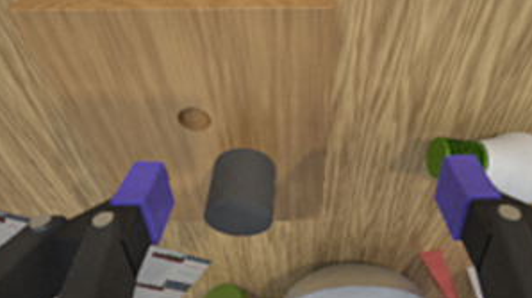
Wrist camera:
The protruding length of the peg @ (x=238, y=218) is 3.2 cm.
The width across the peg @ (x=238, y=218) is 3.4 cm.
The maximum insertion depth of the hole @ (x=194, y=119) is 0.6 cm.
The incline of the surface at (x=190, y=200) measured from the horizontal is 0°.
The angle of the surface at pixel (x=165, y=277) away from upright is 90°.
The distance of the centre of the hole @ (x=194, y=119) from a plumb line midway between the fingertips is 6.1 cm.
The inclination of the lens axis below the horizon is 42°.
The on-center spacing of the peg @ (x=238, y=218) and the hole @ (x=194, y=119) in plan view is 4.3 cm.
